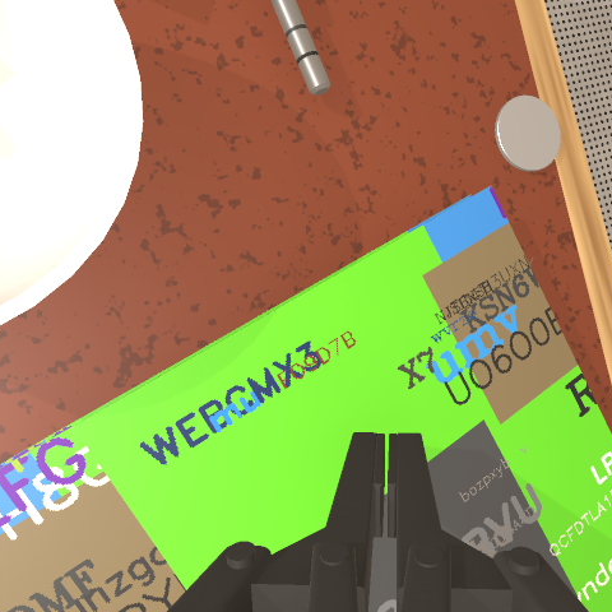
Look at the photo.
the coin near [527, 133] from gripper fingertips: 11.6 centimetres.
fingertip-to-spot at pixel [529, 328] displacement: 4.4 centimetres right, 2.4 centimetres up, 3.7 centimetres forward.
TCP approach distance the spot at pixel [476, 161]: 5.8 centimetres.
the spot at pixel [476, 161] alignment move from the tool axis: 2.8 centimetres right, 7.5 centimetres up.
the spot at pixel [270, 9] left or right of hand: Left.
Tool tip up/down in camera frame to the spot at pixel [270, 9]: Up.
